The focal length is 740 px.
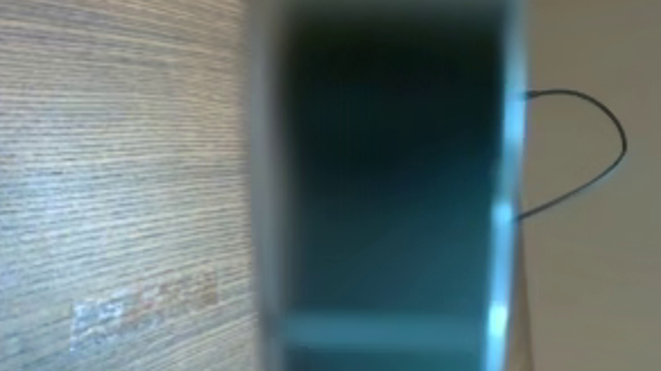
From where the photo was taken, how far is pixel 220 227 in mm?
344

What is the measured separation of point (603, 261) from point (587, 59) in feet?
0.894

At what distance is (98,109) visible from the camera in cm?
28.0

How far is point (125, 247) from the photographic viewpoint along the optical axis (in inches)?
11.22

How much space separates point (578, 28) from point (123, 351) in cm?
84.9

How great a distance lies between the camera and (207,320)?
0.328 metres

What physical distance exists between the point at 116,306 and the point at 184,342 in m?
0.044

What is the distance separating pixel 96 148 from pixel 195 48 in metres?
0.082

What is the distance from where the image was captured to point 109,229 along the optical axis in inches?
10.97

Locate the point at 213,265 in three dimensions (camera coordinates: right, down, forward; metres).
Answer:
(-0.051, 0.036, 0.336)

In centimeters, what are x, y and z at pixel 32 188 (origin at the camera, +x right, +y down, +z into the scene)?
(-9.6, 0.1, 24.9)

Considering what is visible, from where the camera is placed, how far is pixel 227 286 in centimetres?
34.4

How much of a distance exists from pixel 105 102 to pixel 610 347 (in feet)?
2.810

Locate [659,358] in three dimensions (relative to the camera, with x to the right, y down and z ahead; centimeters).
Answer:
(43.8, 23.0, 93.2)

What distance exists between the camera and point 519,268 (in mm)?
976

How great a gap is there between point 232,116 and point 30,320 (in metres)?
0.148

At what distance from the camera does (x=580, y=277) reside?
97.3 centimetres

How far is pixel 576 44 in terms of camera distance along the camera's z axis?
0.972 metres
